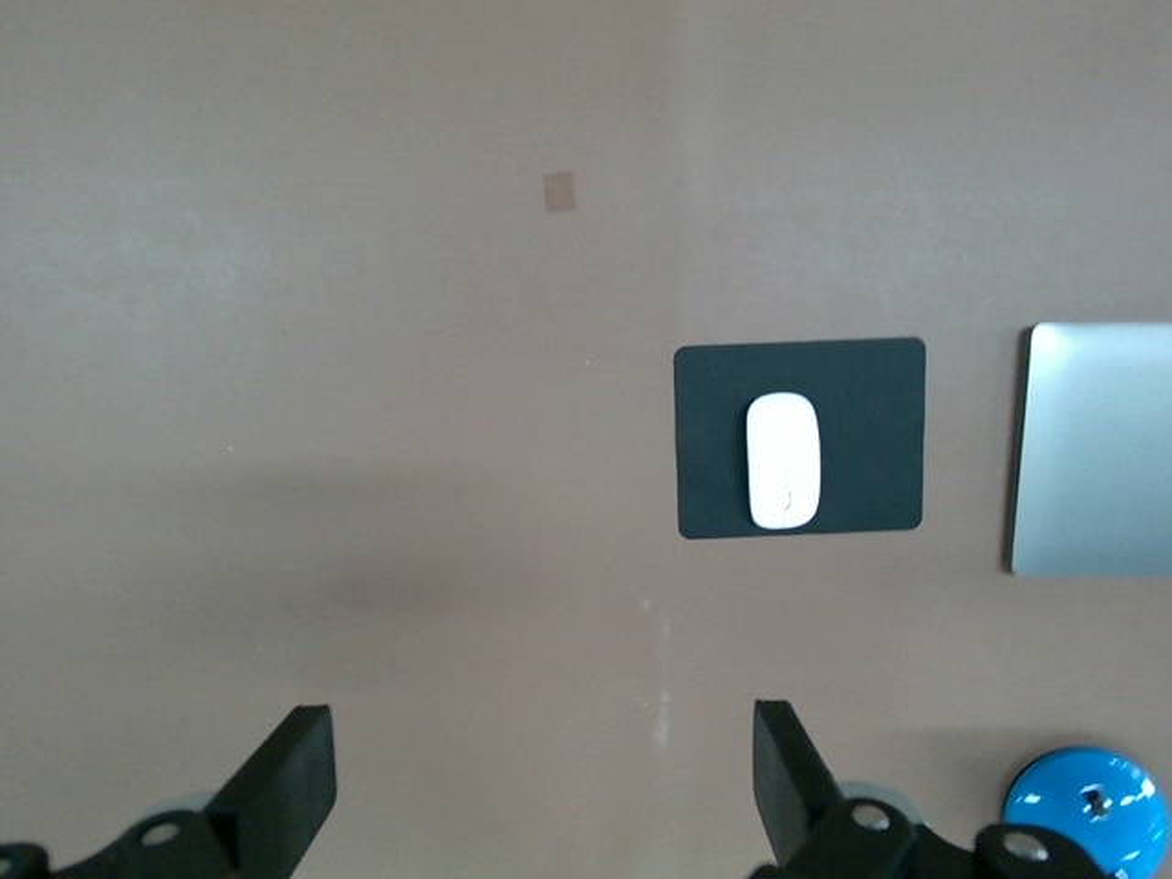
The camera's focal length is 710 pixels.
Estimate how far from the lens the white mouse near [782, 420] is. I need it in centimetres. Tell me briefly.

The white mouse near [782, 420] has a depth from the camera of 58.2 centimetres.

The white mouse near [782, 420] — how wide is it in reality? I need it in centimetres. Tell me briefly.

Side to side, the width of the white mouse near [782, 420] is about 5.9 centimetres.

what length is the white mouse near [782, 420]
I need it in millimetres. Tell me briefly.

The length of the white mouse near [782, 420] is about 114 millimetres.

